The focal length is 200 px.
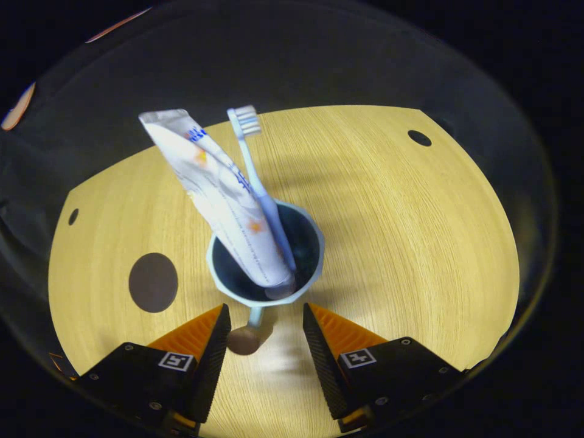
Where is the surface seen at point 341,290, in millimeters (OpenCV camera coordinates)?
(56, 87, 195)

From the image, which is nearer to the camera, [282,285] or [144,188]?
[282,285]

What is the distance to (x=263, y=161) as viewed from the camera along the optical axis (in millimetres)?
281

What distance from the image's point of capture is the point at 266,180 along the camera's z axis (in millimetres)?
265

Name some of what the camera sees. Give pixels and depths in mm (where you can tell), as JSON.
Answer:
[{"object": "white toothpaste tube", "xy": [217, 188]}, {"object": "pale blue-green cup", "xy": [309, 258]}, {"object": "round wooden knob", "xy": [244, 340], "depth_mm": 90}, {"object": "wooden desk", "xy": [406, 243], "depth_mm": 214}, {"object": "light toothbrush", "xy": [266, 204]}, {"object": "dark round coaster", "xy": [153, 283], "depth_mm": 196}]

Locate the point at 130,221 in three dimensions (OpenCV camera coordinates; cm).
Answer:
(-26.6, 0.2, 24.2)

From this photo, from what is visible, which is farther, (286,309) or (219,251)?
(286,309)

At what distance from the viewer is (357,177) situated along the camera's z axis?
259mm

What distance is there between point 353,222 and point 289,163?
132 millimetres

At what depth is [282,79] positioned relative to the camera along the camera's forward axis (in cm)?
26.2

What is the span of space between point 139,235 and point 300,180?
0.260 meters

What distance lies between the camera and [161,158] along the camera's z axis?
0.305m

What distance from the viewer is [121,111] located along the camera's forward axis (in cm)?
19.8

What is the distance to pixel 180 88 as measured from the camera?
217 mm

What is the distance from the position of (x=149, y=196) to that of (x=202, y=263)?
0.177 m

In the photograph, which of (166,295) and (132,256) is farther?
(132,256)

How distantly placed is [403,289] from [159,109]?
19.67 inches

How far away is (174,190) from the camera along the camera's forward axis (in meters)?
0.265
